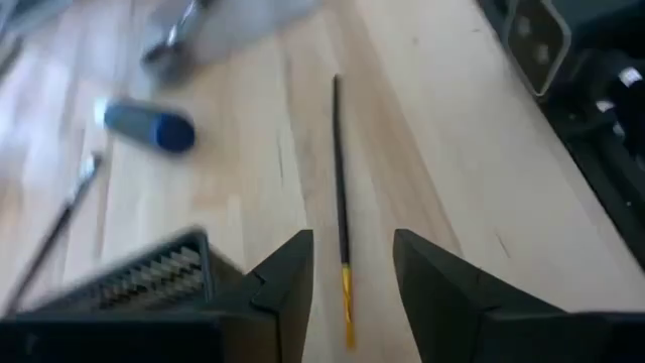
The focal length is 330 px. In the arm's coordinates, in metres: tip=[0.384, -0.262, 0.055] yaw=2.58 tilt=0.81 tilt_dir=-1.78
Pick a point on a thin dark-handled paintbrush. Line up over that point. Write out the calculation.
Thin dark-handled paintbrush: pixel (341, 192)
Spot straight below the gripper: (390, 269)
Offset right in the picture ≈ -0.025 m
Offset up in the picture ≈ 0.046 m
Picture right, in the arm's axes = (cos(yaw), sin(yaw)) = (cos(2.58), sin(2.58)) = (-0.846, 0.533)
Picture up, in the arm's axes = (-sin(yaw), cos(yaw)) = (-0.533, -0.846)
Move = offset right × picture right + offset up × picture up = -0.025 × (-0.846, 0.533) + 0.046 × (-0.533, -0.846) = (-0.003, -0.052) m
New position = tip + move = (0.384, -0.262) + (-0.003, -0.052) = (0.381, -0.314) m
Distance to move = √((-0.003)² + (-0.052)²) = 0.052 m
Lined up already (within 0.02 m)? 0.052 ≥ 0.02, so no
